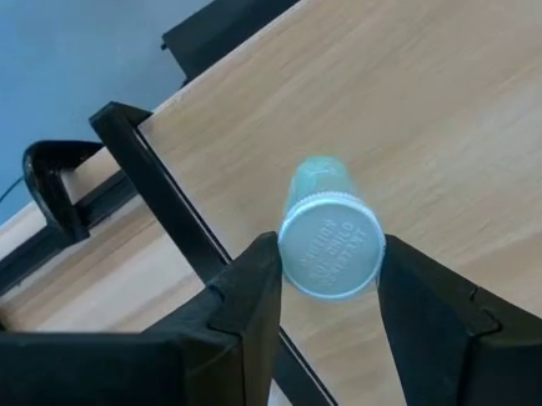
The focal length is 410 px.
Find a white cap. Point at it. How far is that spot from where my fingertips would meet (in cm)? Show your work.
Where the fingertips would meet: pixel (336, 255), depth ≈ 11.0 cm
White cap: pixel (299, 262), depth ≈ 10.0 cm
Forward = object depth - fingertip depth = 10.0 - 11.0 = -1.0 cm
Right of the fingertips ≈ -1.0 cm
Down from the fingertips ≈ 0.0 cm
Distance = √(forward² + right² + down²) = √((-1.0)² + (-1.0)² + 0.0²) = 1.4 cm
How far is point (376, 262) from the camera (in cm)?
9.9
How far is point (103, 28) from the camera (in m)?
1.131
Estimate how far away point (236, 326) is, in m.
0.061
